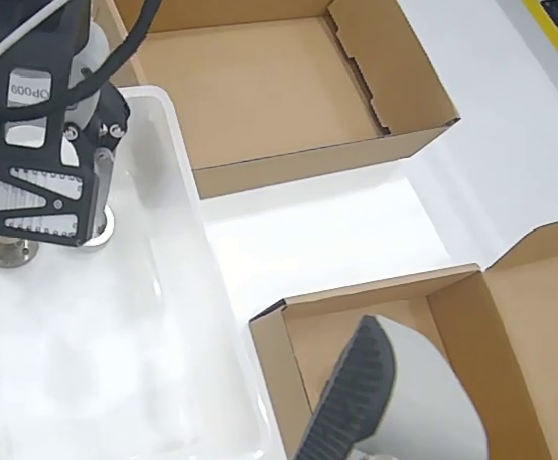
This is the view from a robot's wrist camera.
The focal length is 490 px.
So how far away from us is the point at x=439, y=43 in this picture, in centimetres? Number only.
167.3

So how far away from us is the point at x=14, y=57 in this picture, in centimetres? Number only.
19.9

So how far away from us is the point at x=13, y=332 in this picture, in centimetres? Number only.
35.2

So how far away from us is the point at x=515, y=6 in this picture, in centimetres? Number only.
191.9

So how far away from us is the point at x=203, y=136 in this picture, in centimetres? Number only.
51.2

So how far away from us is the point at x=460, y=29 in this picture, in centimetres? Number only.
174.5

